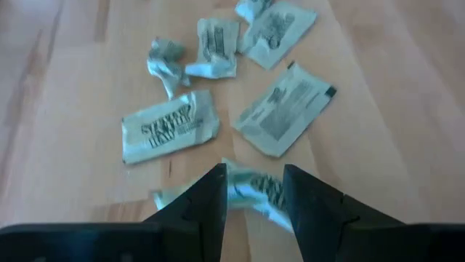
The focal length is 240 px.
Estimate how much forward motion is left before the fingertips draw level with the blurred packet at pixel (254, 191).
0.8 centimeters

What's the gripper-frame vertical offset between the gripper's line and the blurred packet at pixel (254, 191)?
1.4 centimeters down

